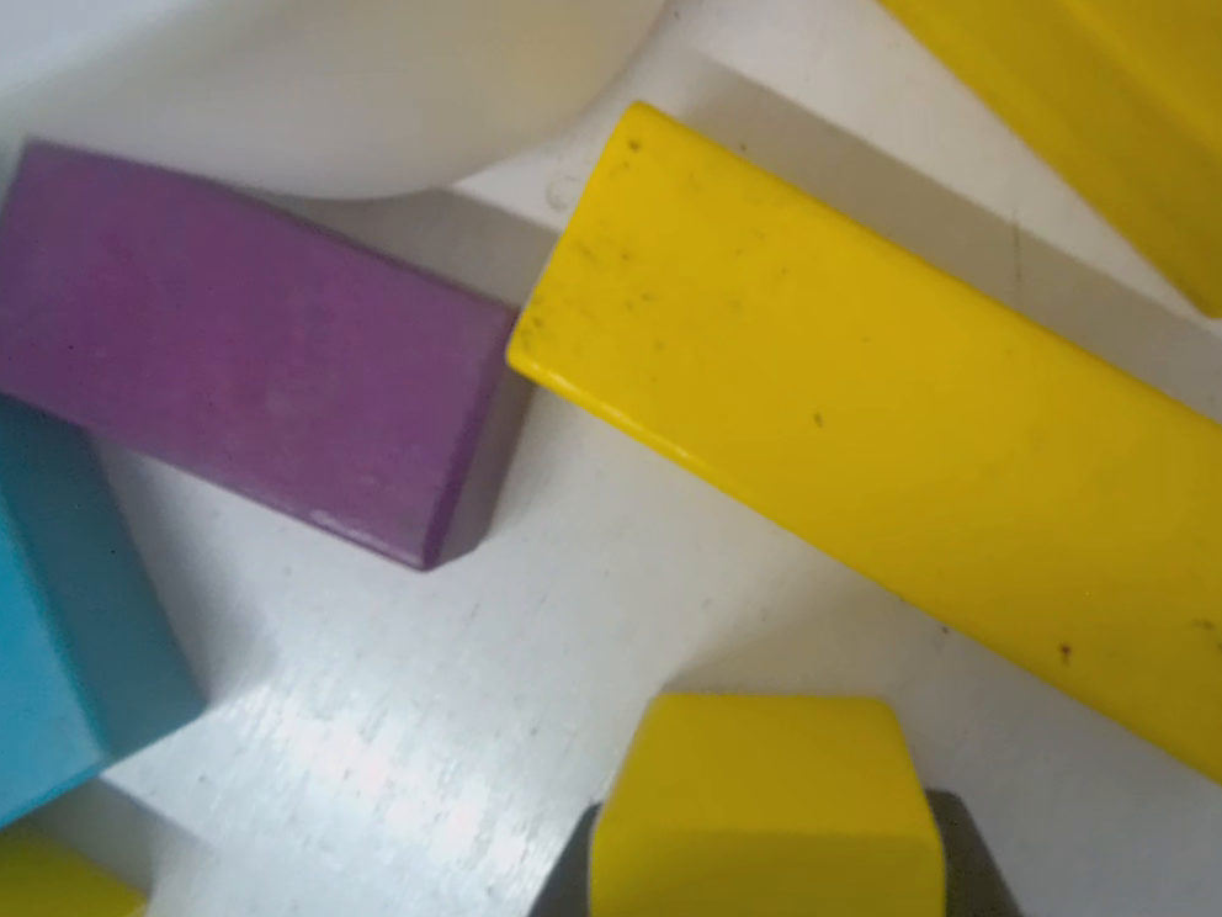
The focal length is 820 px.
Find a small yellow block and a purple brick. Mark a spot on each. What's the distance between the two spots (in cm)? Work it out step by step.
Small yellow block: pixel (761, 889), depth ≈ 7.4 cm
Purple brick: pixel (230, 350), depth ≈ 9.3 cm
Gap across the image ≈ 7.4 cm
Depth gap = 9.3 − 7.4 = 1.9 cm
Total distance = √(gap across the image² + depth gap²) = √(7.4² + 1.9²) = 7.6 cm
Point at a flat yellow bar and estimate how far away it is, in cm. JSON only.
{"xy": [962, 452], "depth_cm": 8.8}
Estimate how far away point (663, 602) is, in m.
0.11
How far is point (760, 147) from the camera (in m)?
0.10
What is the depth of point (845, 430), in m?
0.09
